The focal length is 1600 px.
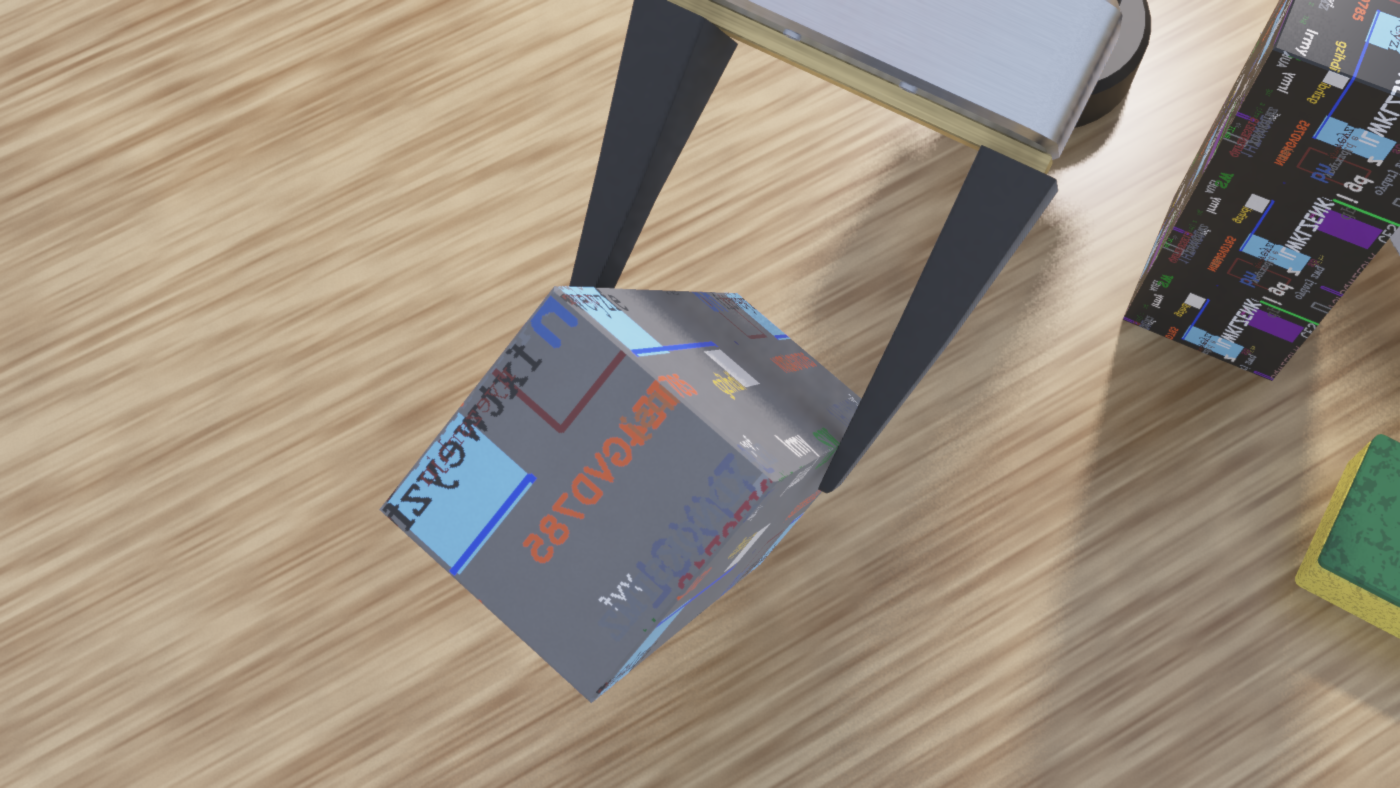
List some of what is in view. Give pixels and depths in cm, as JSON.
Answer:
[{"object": "box", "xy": [623, 470], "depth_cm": 35.8}]

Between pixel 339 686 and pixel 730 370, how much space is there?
12.32 inches

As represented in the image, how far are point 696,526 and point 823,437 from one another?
0.088 m

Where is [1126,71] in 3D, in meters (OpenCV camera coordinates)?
(0.197, -0.149, 0.739)

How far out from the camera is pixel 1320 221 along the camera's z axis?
600 mm

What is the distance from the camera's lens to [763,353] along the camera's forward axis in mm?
484

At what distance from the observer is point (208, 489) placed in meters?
0.695

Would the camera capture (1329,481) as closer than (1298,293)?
No

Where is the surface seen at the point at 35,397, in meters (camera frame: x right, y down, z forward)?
(-0.295, 0.002, 0.712)

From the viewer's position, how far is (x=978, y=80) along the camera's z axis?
0.406 metres

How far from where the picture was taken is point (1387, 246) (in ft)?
2.427

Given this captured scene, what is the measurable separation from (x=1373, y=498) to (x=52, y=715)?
54.9cm

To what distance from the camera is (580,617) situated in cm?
36.2

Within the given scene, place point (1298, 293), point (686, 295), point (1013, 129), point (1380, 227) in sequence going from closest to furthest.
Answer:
point (1013, 129) → point (686, 295) → point (1380, 227) → point (1298, 293)

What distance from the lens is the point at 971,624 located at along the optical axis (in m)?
0.671

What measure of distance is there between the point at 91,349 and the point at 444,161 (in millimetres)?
181

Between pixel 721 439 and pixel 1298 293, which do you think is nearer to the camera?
pixel 721 439

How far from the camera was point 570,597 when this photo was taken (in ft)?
1.188
